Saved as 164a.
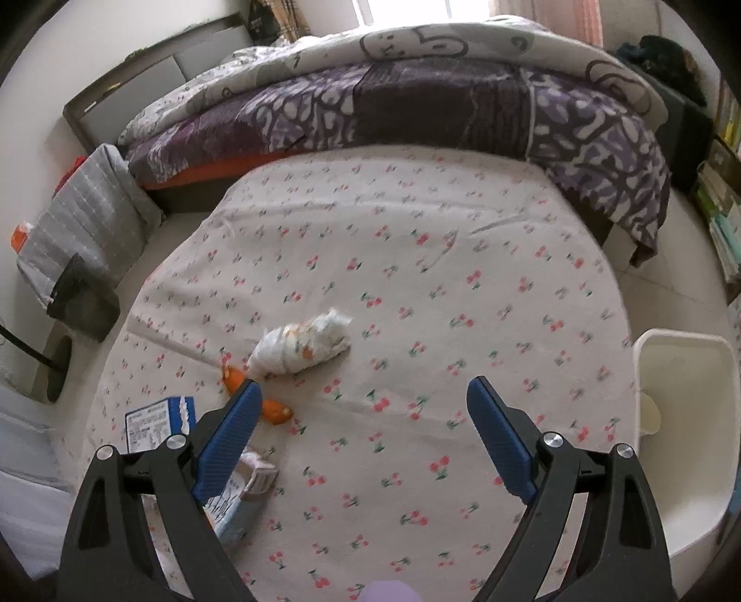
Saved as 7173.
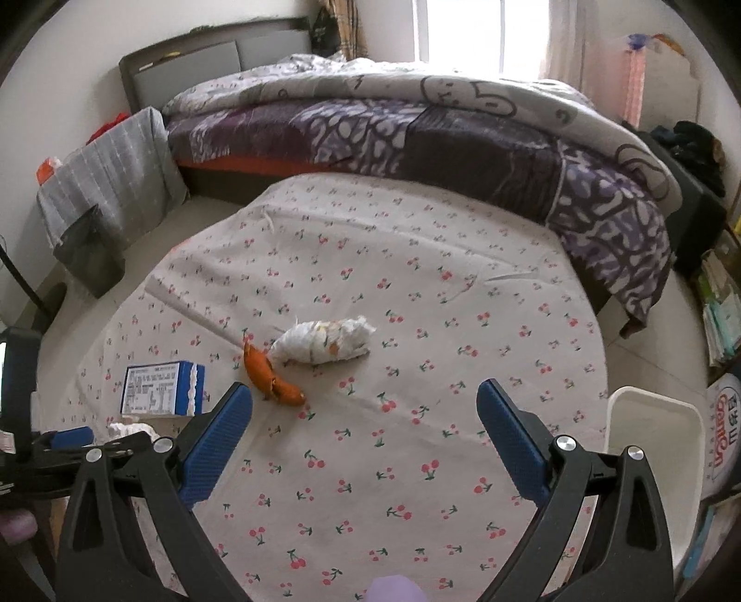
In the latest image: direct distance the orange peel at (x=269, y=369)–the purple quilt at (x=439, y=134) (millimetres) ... 433
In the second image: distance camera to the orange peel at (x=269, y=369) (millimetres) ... 233
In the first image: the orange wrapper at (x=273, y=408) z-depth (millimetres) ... 193
